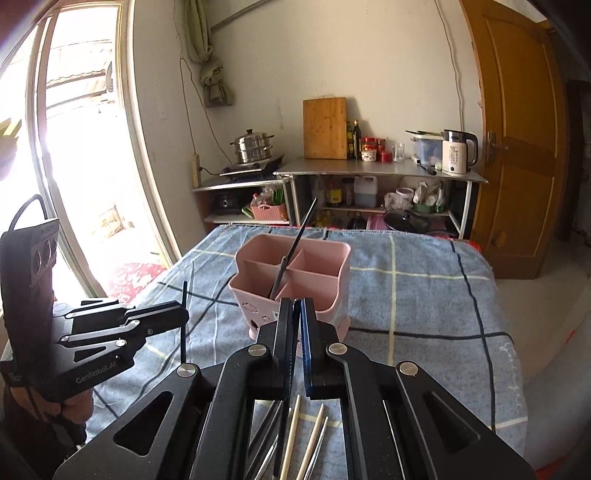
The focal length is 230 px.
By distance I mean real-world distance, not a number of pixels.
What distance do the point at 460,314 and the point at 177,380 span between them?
1.330 feet

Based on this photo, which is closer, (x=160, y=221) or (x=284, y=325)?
(x=284, y=325)

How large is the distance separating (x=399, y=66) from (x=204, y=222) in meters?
1.81

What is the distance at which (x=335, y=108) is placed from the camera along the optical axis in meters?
1.29

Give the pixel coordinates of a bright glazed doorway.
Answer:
[81, 155]

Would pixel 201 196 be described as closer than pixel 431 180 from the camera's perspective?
No

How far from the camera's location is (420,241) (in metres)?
0.50

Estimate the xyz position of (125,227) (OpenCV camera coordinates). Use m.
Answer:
(-2.976, -0.367, 3.194)

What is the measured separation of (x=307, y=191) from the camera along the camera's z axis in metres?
1.49

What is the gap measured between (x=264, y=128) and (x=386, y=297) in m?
1.61

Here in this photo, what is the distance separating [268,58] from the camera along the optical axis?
48.85 inches

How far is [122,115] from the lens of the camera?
0.92 m

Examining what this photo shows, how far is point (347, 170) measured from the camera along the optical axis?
1157mm

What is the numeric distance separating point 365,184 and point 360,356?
1.49 meters

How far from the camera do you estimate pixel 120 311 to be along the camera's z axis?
5.83 inches

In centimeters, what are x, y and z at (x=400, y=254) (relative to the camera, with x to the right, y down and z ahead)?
(23.9, 1.5, 47.3)

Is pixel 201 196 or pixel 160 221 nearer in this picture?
pixel 160 221

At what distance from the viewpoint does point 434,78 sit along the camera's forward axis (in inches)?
37.82
